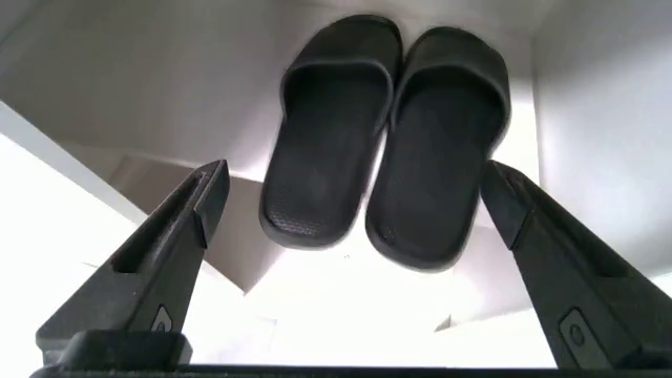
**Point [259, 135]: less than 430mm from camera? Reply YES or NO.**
YES

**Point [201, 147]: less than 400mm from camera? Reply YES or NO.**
YES

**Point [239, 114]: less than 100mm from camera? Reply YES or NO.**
NO

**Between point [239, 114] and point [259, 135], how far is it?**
roughly 31mm

